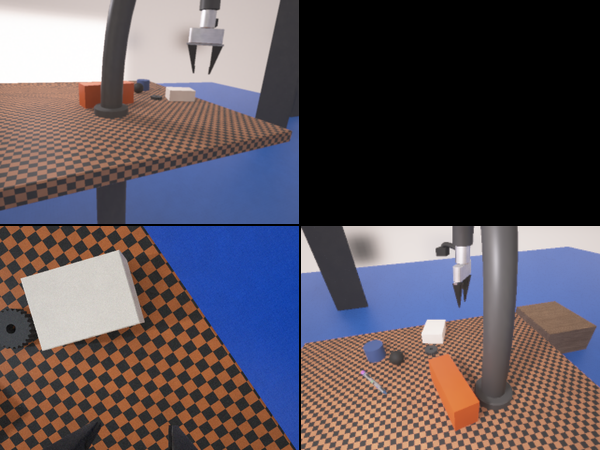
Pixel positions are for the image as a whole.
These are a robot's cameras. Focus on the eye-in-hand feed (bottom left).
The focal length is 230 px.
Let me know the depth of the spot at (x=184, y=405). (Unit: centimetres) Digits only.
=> 25.4
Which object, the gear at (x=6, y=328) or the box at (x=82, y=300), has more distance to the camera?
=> gear
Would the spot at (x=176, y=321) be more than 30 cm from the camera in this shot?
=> no
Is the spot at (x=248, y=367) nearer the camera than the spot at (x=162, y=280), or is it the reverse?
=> spot at (x=162, y=280)
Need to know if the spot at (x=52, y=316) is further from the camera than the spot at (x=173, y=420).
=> no
